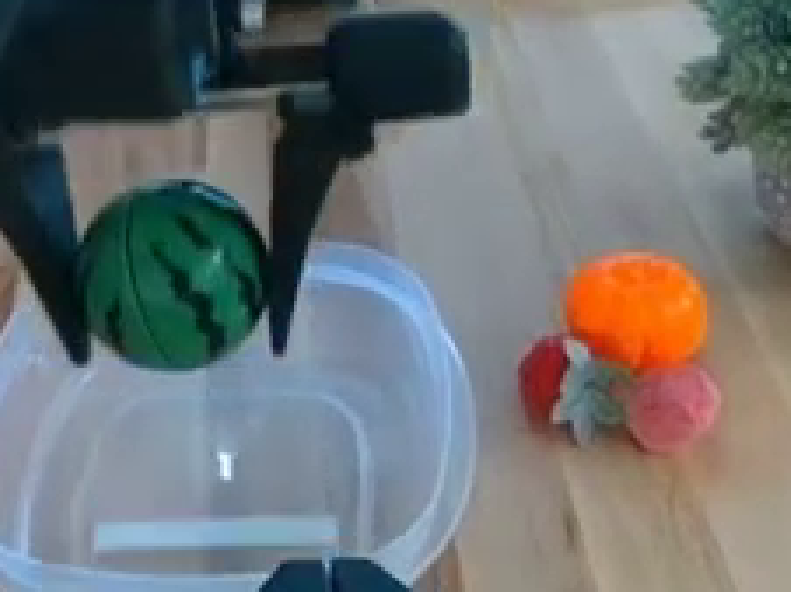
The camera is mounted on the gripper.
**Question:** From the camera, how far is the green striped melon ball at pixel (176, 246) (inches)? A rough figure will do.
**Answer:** 13 inches

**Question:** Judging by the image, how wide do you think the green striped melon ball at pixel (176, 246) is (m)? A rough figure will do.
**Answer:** 0.05 metres

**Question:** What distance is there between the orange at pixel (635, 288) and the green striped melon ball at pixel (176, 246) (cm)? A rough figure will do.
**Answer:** 20 centimetres

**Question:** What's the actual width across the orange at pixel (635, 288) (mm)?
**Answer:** 51 millimetres

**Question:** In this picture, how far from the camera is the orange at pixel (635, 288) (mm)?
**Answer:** 433 millimetres

